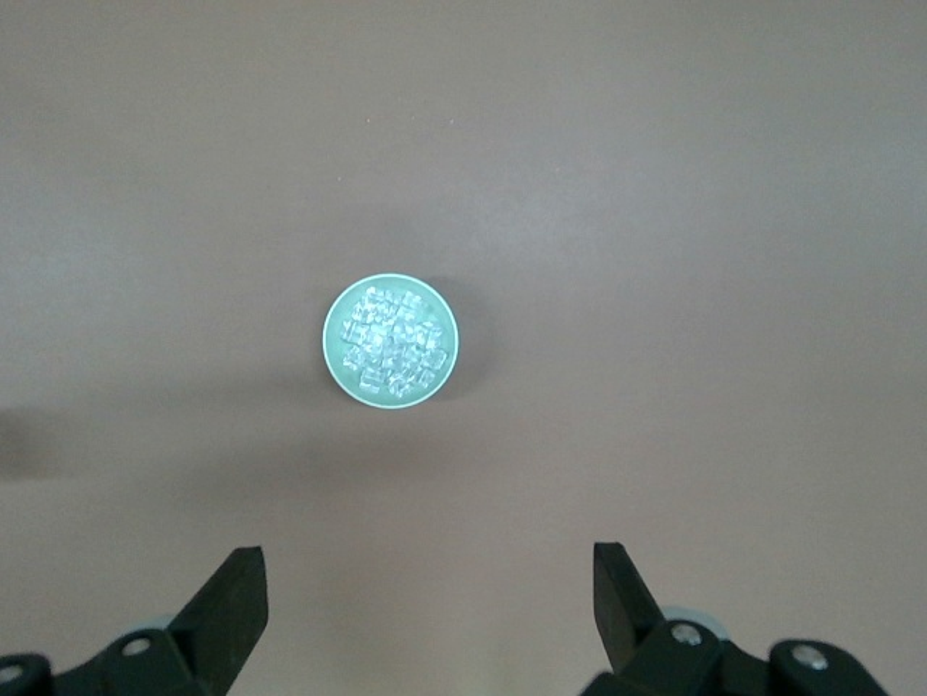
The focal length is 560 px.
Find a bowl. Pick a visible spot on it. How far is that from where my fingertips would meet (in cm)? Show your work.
Where the fingertips would meet: at (429, 554), depth ~ 16.4 cm
Bowl: at (330, 350), depth ~ 57.0 cm
Ahead = object depth - fingertip depth = 57.0 - 16.4 = 40.6 cm
Right of the fingertips ~ -12.7 cm
Down from the fingertips ~ -6.0 cm
Distance = sqrt(ahead**2 + right**2 + down**2) = sqrt(40.6**2 + (-12.7)**2 + (-6.0)**2) = 43.0 cm
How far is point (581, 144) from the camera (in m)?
0.591
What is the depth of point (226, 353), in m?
0.606
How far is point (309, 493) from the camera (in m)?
0.628
